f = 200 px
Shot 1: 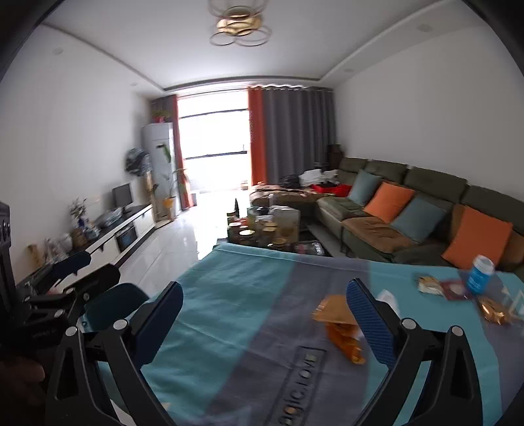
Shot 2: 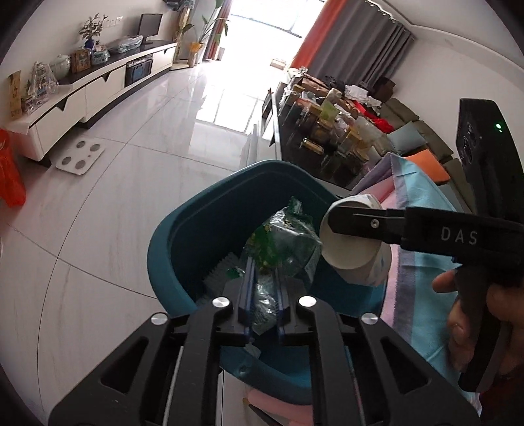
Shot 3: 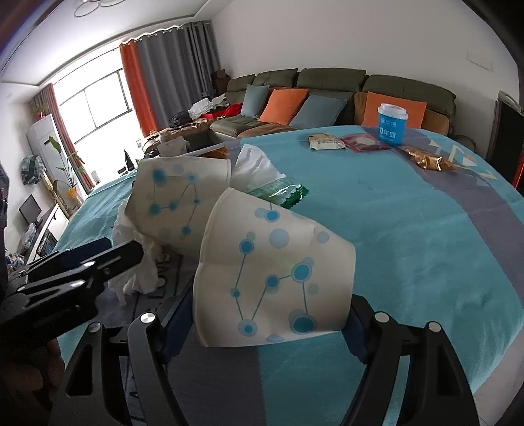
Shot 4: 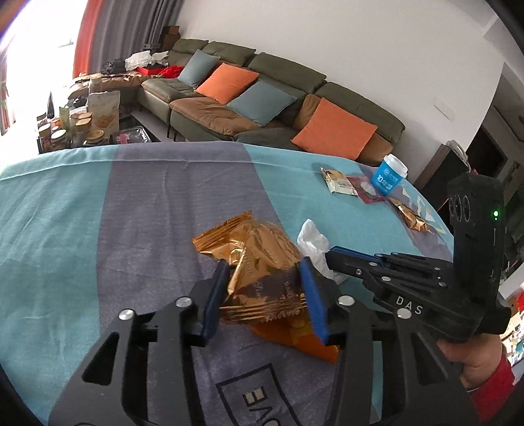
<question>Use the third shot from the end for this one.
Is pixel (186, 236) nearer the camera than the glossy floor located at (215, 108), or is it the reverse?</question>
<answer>pixel (186, 236)</answer>
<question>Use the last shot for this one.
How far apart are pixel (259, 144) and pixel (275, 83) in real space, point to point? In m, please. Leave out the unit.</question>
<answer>0.716</answer>
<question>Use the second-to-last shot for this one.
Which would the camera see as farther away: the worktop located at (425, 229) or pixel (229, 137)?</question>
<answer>pixel (229, 137)</answer>
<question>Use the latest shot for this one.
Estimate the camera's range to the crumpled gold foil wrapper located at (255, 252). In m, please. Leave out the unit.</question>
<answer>0.112</answer>
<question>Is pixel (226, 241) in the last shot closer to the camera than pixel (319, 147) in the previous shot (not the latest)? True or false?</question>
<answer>true</answer>
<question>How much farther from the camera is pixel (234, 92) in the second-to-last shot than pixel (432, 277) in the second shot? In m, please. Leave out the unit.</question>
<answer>2.213</answer>
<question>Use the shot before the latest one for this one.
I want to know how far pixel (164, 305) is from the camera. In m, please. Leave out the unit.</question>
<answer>0.083</answer>
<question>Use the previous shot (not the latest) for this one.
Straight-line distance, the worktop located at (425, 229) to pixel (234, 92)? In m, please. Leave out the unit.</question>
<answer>2.966</answer>
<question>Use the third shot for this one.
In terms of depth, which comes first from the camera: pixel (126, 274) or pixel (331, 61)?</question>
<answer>pixel (126, 274)</answer>
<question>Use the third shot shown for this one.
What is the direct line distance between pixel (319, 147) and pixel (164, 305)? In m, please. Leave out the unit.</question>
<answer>0.308</answer>
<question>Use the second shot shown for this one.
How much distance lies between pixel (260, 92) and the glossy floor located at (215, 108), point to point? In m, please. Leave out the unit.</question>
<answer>0.952</answer>
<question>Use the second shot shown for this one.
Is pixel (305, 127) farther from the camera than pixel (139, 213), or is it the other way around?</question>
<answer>pixel (305, 127)</answer>
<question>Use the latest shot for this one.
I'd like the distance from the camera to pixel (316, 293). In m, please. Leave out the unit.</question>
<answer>0.083</answer>
